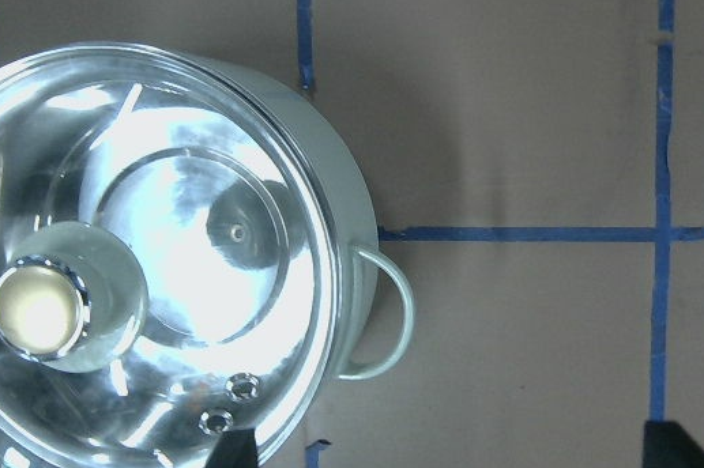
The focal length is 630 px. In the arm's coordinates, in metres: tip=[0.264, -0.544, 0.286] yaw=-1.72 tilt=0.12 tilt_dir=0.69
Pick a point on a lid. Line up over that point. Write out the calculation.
Lid: at (98, 146)
Going straight down, the gripper lands at: (454, 279)
Gap right in the picture ≈ -0.223 m
Gap up in the picture ≈ 0.096 m
Picture right, in the arm's axes = (cos(yaw), sin(yaw)) = (cos(-1.72), sin(-1.72)) = (-0.149, -0.989)
Picture up, in the arm's axes = (-sin(yaw), cos(yaw)) = (0.989, -0.149)
Move = gap right * picture right + gap up * picture up = -0.223 * (-0.149, -0.989) + 0.096 * (0.989, -0.149) = (0.128, 0.206) m
Goal = tip + move = (0.264, -0.544) + (0.128, 0.206) = (0.392, -0.338) m
Length of the move = sqrt(0.128^2 + 0.206^2) = 0.243 m
Lined up to begin with (within 0.02 m)? 0.243 >= 0.02, so no
